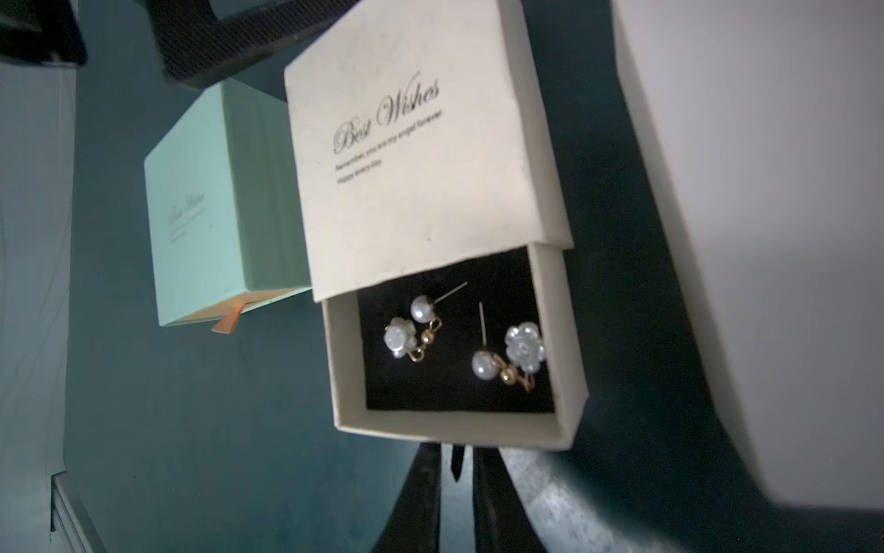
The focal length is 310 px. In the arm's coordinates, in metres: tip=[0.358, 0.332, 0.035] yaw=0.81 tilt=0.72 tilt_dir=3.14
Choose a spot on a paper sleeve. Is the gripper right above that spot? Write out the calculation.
Paper sleeve: at (416, 144)
Spot straight below the gripper: (490, 423)
Gap right in the image ≈ -0.006 m
Gap up in the image ≈ 0.084 m
Image right, in the arm's axes = (cos(yaw), sin(yaw)) = (cos(0.81), sin(0.81)) = (0.689, 0.724)
Image up, in the arm's axes = (-sin(yaw), cos(yaw)) = (-0.724, 0.689)
Move = gap right · image right + gap up · image up = -0.006 · (0.689, 0.724) + 0.084 · (-0.724, 0.689) = (-0.065, 0.054) m
New position = tip + move = (0.358, 0.332) + (-0.065, 0.054) = (0.293, 0.386) m
Length of the move = √((-0.065)² + 0.054²) = 0.085 m
Lined up (within 0.02 m)? 0.085 ≥ 0.02, so no
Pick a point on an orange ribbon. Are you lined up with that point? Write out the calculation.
Orange ribbon: at (229, 322)
Spot straight below the gripper: (490, 423)
Gap right in the image ≈ -0.135 m
Gap up in the image ≈ 0.029 m
Image right, in the arm's axes = (cos(yaw), sin(yaw)) = (cos(0.81), sin(0.81)) = (0.689, 0.724)
Image up, in the arm's axes = (-sin(yaw), cos(yaw)) = (-0.724, 0.689)
Move = gap right · image right + gap up · image up = -0.135 · (0.689, 0.724) + 0.029 · (-0.724, 0.689) = (-0.114, -0.078) m
New position = tip + move = (0.358, 0.332) + (-0.114, -0.078) = (0.244, 0.254) m
Length of the move = √((-0.114)² + (-0.078)²) = 0.138 m
Lined up (within 0.02 m)? 0.138 ≥ 0.02, so no
